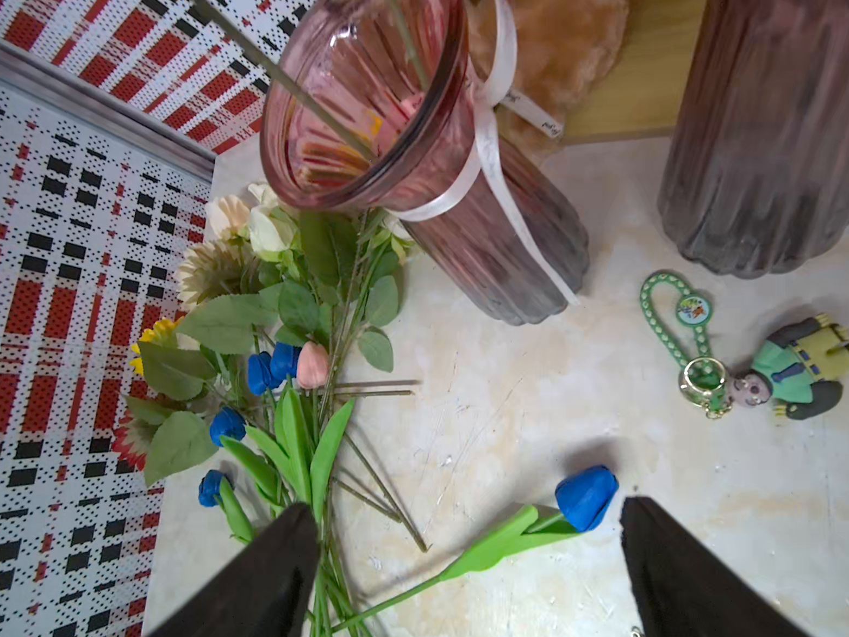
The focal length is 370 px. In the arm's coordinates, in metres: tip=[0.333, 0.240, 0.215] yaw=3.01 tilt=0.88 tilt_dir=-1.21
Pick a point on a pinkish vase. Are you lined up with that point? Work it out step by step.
Pinkish vase: at (344, 57)
Where the gripper would land if it went straight down: (600, 473)
Error right in the image ≈ -0.058 m
Error up in the image ≈ 0.170 m
Image right, in the arm's axes = (cos(yaw), sin(yaw)) = (cos(3.01), sin(3.01)) = (-0.991, 0.131)
Image up, in the arm's axes = (-sin(yaw), cos(yaw)) = (-0.131, -0.991)
Move = error right × image right + error up × image up = -0.058 × (-0.991, 0.131) + 0.170 × (-0.131, -0.991) = (0.035, -0.176) m
New position = tip + move = (0.333, 0.240) + (0.035, -0.176) = (0.368, 0.064) m
Distance to move = √(0.035² + (-0.176)²) = 0.179 m
Lined up (within 0.02 m)? 0.179 ≥ 0.02, so no
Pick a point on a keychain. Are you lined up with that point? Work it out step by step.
Keychain: at (703, 372)
Where the gripper would land if it went straight down: (600, 473)
Error right in the image ≈ 0.069 m
Error up in the image ≈ 0.061 m
Image right, in the arm's axes = (cos(yaw), sin(yaw)) = (cos(3.01), sin(3.01)) = (-0.991, 0.131)
Image up, in the arm's axes = (-sin(yaw), cos(yaw)) = (-0.131, -0.991)
Move = error right × image right + error up × image up = 0.069 × (-0.991, 0.131) + 0.061 × (-0.131, -0.991) = (-0.076, -0.051) m
New position = tip + move = (0.333, 0.240) + (-0.076, -0.051) = (0.257, 0.189) m
Distance to move = √((-0.076)² + (-0.051)²) = 0.092 m
Lined up (within 0.02 m)? 0.092 ≥ 0.02, so no
